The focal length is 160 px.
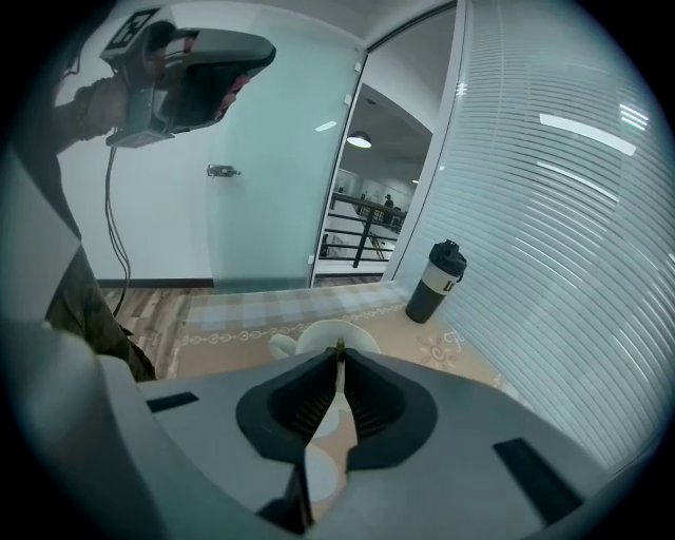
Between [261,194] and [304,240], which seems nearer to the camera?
[261,194]

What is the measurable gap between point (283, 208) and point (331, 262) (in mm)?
1119

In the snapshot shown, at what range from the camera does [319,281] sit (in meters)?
1.82

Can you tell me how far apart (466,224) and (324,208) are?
3.593ft

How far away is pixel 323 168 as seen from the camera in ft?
3.60

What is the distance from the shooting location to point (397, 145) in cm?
238.7

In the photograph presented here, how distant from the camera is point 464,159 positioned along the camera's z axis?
359 mm

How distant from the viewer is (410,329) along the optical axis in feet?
1.13

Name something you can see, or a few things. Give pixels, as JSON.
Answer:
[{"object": "thin spoon", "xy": [339, 347]}, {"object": "glass door", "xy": [264, 178]}]

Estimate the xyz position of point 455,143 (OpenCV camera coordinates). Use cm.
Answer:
(37.5, -41.2, 37.1)

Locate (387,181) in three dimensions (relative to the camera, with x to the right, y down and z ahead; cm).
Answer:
(90.7, -169.6, 277.4)

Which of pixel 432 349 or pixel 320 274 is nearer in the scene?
pixel 432 349

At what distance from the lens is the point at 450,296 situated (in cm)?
42.6

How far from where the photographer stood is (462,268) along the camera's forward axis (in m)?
0.29

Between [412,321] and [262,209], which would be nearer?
[412,321]

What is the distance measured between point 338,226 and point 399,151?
212.9 centimetres

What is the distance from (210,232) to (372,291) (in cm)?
124.2

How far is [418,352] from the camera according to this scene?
0.29m
